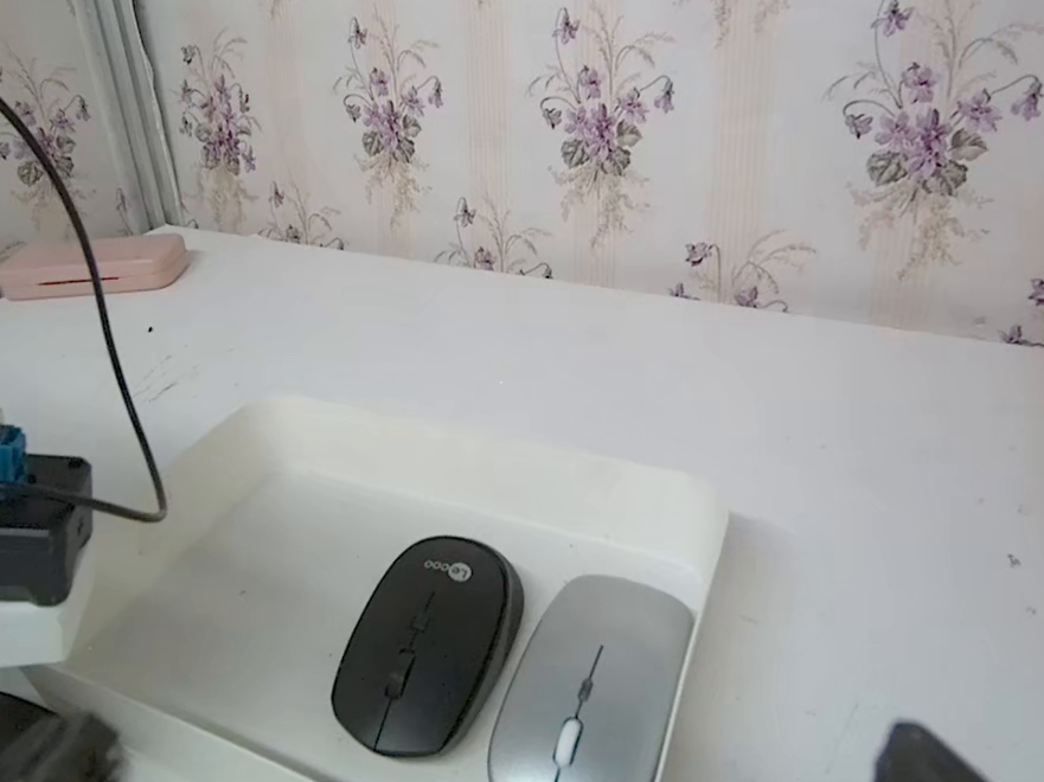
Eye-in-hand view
Would you mind estimating how wide the slim black mouse at pixel <427, 647> is (inches)? Answer: I'd estimate 2.3 inches.
Report the depth value at the silver mouse at pixel <577, 741>. Measure in inches. Answer: Estimated at 10.8 inches.
Looking at this photo, what's the depth of the slim black mouse at pixel <427, 647> (inches)? Answer: 12.2 inches or so.
